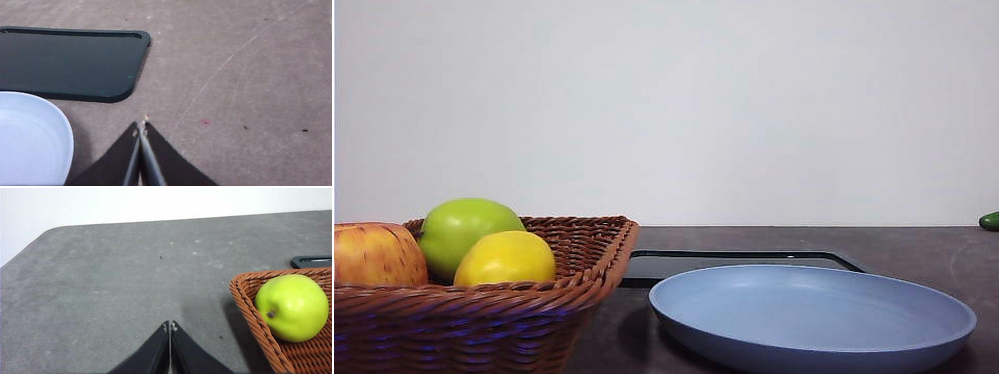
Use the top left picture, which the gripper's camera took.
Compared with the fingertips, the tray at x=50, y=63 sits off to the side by 5 inches to the left.
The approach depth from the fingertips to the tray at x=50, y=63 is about 10 inches.
